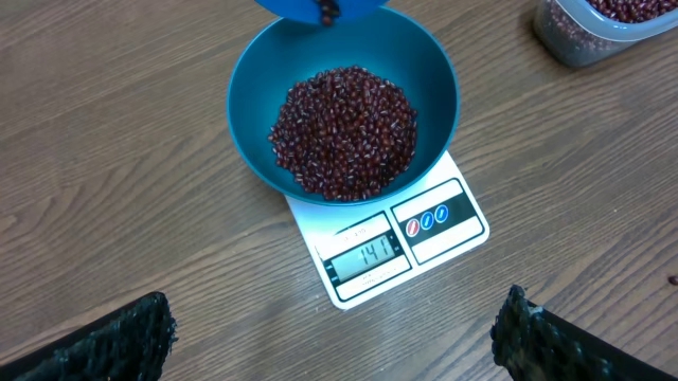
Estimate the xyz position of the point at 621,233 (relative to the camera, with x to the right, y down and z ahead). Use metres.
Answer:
(0.257, 0.039, 0.311)

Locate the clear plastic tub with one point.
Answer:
[599,25]

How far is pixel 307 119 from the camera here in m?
0.302

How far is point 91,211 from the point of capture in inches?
13.11

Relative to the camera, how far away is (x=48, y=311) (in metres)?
0.306

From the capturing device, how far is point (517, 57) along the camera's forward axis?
1.211 feet

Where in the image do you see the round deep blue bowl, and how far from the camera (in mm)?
[254,106], 283 mm

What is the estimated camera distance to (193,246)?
32.0 centimetres

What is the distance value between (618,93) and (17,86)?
2.126ft

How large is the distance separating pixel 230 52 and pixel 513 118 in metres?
0.312

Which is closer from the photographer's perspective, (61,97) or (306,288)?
(306,288)

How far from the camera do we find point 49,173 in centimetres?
34.7

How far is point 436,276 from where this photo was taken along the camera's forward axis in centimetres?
30.5

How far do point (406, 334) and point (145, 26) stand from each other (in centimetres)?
43.7

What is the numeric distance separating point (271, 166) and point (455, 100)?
15.0 centimetres

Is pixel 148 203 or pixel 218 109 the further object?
pixel 218 109

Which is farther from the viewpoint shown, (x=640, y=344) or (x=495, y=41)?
(x=495, y=41)

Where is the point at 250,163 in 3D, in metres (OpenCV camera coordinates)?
(-0.061, -0.019, 0.233)

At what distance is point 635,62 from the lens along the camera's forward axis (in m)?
0.362
